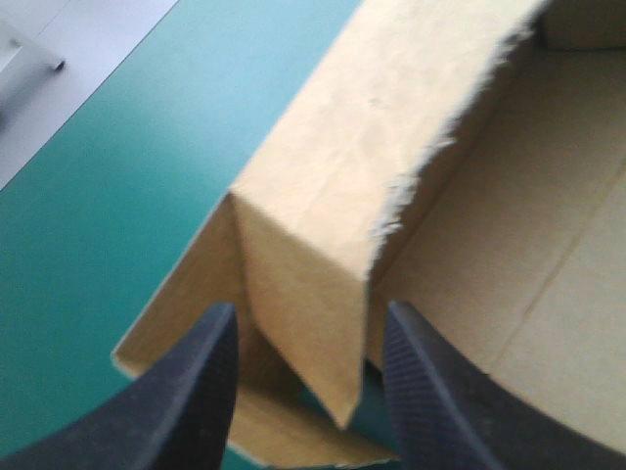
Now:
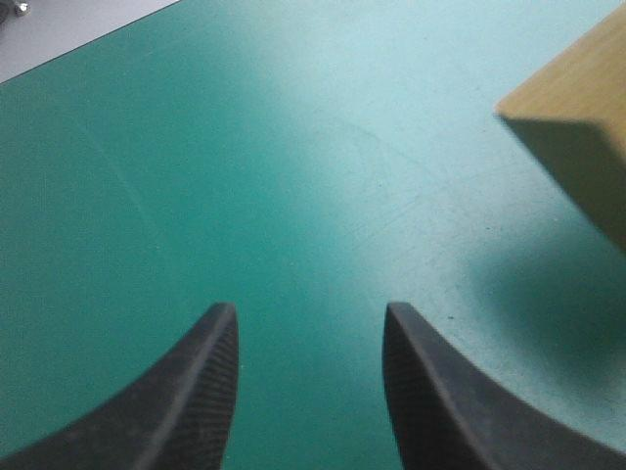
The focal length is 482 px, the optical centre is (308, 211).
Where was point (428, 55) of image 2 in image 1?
[211, 144]
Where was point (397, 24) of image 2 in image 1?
[180, 128]
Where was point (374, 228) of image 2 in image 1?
hidden
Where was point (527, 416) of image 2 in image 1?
on the gripper
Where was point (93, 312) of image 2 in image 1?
out of view
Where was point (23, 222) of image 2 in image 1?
out of view
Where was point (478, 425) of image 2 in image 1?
on the gripper
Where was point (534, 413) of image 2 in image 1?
on the gripper
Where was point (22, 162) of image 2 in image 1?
out of view
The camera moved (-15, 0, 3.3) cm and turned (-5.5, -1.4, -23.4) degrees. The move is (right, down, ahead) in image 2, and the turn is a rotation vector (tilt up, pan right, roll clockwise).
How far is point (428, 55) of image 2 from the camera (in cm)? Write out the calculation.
Match in image 1: (211, 144)
Lens distortion: small
With the camera's turn undone = (211, 144) rotated by (5.5, 1.4, 23.4) degrees = (265, 66)
Shift in x = 265 − 428 = -163 px
Pixels from centre = 265 − 308 = -43 px
Depth = (focal length × move right − pixels from centre × move ahead) / shift = (482 × (-15) − (-43) × 3.3) / (-163) = (-7230 − (-141.9)) / (-163) = -7088.1 / (-163) = 43.5 cm
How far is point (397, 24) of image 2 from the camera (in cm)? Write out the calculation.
Match in image 1: (180, 128)
Lens distortion: small
With the camera's turn undone = (180, 128) rotated by (5.5, 1.4, 23.4) degrees = (243, 38)
Shift in x = 243 − 397 = -154 px
Pixels from centre = 243 − 308 = -65 px
Depth = (focal length × move right − pixels from centre × move ahead) / shift = (482 × (-15) − (-65) × 3.3) / (-154) = (-7230 − (-214.5)) / (-154) = -7015.5 / (-154) = 45.6 cm
